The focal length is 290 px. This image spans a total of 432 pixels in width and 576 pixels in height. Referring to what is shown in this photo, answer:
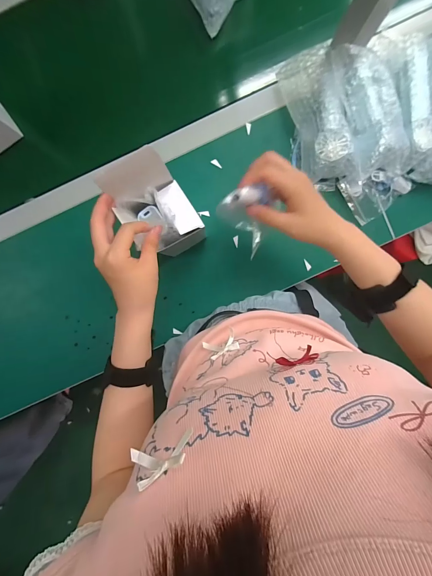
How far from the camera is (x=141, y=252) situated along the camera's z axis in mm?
324

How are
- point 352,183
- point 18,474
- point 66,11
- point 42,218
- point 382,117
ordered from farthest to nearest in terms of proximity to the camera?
point 18,474, point 66,11, point 42,218, point 352,183, point 382,117

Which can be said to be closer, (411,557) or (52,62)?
(411,557)

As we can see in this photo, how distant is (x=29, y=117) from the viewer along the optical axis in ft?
2.616

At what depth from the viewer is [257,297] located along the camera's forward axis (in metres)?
0.457

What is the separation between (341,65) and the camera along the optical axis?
0.435 metres

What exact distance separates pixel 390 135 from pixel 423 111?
0.069 meters

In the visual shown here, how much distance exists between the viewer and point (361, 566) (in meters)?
0.116

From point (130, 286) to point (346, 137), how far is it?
1.299ft

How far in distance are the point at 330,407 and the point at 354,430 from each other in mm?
19

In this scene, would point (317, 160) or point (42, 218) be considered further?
point (42, 218)

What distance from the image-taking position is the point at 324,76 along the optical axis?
458 millimetres

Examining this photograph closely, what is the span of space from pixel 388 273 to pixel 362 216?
226 mm

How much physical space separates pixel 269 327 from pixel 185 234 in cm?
15.5

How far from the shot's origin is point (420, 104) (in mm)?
444

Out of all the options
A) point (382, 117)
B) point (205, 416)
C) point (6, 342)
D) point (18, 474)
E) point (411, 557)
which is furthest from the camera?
point (18, 474)

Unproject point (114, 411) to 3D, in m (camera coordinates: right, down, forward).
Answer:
(-0.115, 0.140, 0.325)

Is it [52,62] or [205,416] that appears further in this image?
[52,62]

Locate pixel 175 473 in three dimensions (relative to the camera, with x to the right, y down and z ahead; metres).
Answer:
(-0.025, 0.112, 0.173)

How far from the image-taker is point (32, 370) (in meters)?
0.731

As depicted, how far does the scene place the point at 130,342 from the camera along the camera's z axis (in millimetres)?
331

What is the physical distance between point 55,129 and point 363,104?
846 mm

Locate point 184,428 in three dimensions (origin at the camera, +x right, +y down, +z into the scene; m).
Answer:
(-0.022, 0.097, 0.198)
